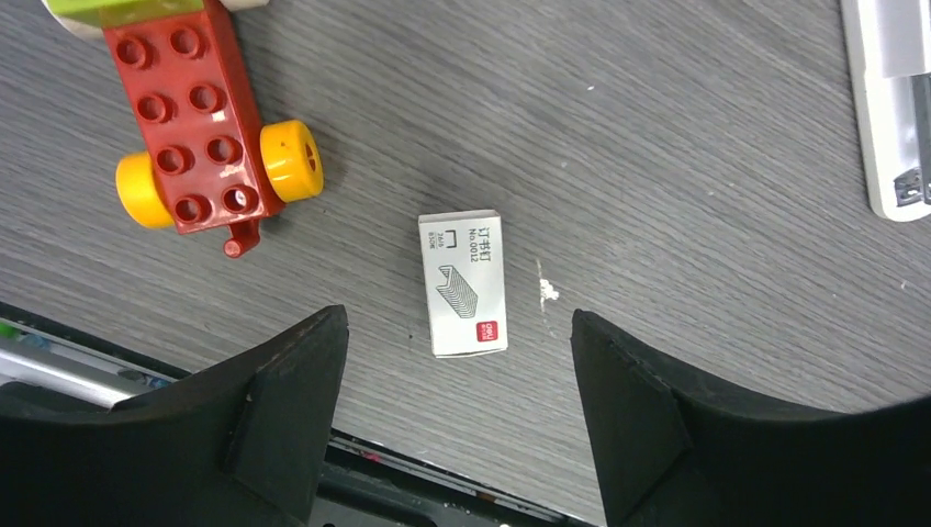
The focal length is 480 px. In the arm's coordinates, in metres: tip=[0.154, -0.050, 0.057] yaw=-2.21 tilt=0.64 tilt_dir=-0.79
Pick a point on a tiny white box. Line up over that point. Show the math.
Tiny white box: at (460, 235)
Spot straight below the gripper: (447, 291)
Error right in the picture: about 0.005 m
Error up in the picture: about 0.021 m
Picture right, in the arm's axes = (cos(yaw), sin(yaw)) = (cos(-2.21), sin(-2.21)) = (-0.597, -0.803)
Picture up, in the arm's axes = (-sin(yaw), cos(yaw)) = (0.803, -0.597)
Move = error right * picture right + error up * picture up = 0.005 * (-0.597, -0.803) + 0.021 * (0.803, -0.597) = (0.014, -0.017) m
Goal = tip + move = (0.154, -0.050) + (0.014, -0.017) = (0.168, -0.067) m
Distance to move = sqrt(0.014^2 + (-0.017)^2) = 0.022 m
Lined up already (within 0.02 m)? 0.022 >= 0.02, so no
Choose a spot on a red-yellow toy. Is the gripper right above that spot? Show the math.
Red-yellow toy: at (221, 169)
Spot straight below the gripper: (447, 291)
Error right in the picture: about -0.074 m
Error up in the picture: about 0.046 m
Picture right, in the arm's axes = (cos(yaw), sin(yaw)) = (cos(-2.21), sin(-2.21)) = (-0.597, -0.803)
Picture up, in the arm's axes = (-sin(yaw), cos(yaw)) = (0.803, -0.597)
Move = error right * picture right + error up * picture up = -0.074 * (-0.597, -0.803) + 0.046 * (0.803, -0.597) = (0.081, 0.032) m
Goal = tip + move = (0.154, -0.050) + (0.081, 0.032) = (0.235, -0.018) m
Distance to move = sqrt(0.081^2 + 0.032^2) = 0.087 m
Lined up (within 0.02 m)? 0.087 >= 0.02, so no
